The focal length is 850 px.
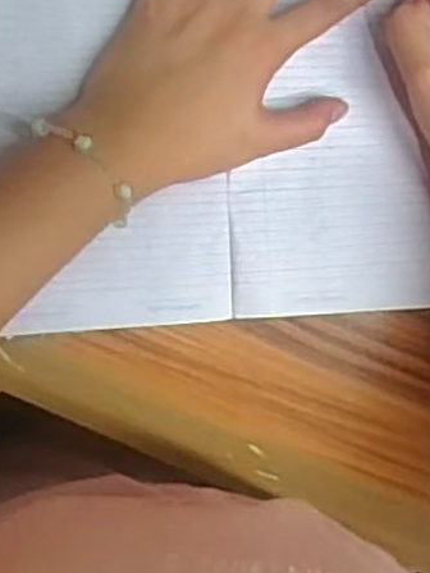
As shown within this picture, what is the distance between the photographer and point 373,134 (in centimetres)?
42.5

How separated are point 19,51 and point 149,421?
193 mm

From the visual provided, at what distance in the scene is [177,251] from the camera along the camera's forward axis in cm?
41.7

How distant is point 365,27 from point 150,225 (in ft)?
0.480

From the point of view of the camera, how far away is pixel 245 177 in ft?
1.377

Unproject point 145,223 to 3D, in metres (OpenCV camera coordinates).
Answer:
(-0.034, -0.031, 0.414)

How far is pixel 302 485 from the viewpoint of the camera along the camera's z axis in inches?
17.75

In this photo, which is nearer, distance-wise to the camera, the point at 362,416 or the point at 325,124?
the point at 325,124

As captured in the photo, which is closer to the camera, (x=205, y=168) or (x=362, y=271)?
(x=205, y=168)

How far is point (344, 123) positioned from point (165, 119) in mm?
102

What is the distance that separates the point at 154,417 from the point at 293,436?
74 millimetres

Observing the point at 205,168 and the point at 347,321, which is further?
the point at 347,321

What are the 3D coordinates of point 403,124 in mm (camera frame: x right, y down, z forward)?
(95, -82, 428)

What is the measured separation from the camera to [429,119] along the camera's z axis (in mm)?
388

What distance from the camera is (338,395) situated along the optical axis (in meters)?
0.448

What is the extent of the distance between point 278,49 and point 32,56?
0.379 ft

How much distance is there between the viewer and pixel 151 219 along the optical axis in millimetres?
413

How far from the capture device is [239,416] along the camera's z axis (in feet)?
1.453

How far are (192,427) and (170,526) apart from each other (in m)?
0.164

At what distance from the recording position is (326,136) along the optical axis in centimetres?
42.4

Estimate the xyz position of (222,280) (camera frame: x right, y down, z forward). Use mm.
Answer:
(3, -3, 424)
